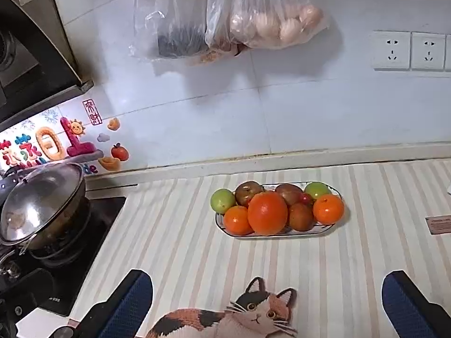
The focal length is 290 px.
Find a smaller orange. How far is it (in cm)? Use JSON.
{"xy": [237, 221], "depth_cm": 57.9}
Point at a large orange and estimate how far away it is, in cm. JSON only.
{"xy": [266, 212], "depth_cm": 54.2}
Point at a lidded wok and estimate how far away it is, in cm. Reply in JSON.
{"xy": [41, 203], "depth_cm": 55.1}
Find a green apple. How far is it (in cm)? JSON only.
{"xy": [222, 199], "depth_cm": 61.0}
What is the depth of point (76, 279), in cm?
58.1
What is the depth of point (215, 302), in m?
0.503
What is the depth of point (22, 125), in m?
0.718
